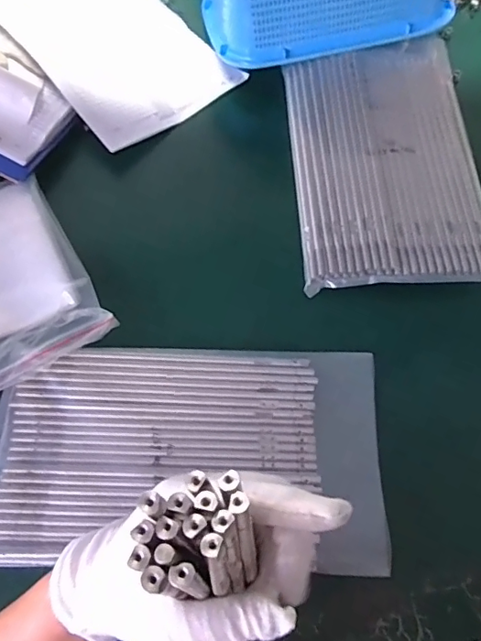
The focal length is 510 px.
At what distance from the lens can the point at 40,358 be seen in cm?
44.3

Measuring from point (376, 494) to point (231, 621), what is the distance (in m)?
0.237

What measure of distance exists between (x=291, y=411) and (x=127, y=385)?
0.145 meters

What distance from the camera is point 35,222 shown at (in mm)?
528

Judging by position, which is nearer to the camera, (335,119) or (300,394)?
(300,394)

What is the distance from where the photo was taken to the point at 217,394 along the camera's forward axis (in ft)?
1.445

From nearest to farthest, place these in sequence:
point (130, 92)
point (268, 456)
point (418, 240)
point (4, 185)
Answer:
point (268, 456), point (418, 240), point (4, 185), point (130, 92)

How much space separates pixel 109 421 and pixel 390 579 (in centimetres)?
26.2

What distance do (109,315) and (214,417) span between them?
0.133 m

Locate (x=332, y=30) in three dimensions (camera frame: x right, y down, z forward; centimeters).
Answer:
(10.2, -31.6, 59.8)

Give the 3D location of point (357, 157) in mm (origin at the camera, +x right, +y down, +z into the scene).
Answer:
(121, -164, 539)

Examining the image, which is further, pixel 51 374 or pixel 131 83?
pixel 131 83

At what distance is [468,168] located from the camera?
1.801 ft

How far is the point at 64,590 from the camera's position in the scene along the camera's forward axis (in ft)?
0.786

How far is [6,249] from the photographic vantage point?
0.511 meters

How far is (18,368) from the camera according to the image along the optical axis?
1.437ft

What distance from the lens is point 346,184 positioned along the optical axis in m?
0.524

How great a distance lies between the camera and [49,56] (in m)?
0.594

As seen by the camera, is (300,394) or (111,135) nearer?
(300,394)

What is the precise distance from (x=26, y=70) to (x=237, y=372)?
1.378 ft

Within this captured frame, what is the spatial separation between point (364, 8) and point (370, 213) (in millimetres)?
250

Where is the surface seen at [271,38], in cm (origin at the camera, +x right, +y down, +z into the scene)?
(3.5, -30.4, 59.3)

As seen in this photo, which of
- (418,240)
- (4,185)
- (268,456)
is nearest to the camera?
(268,456)
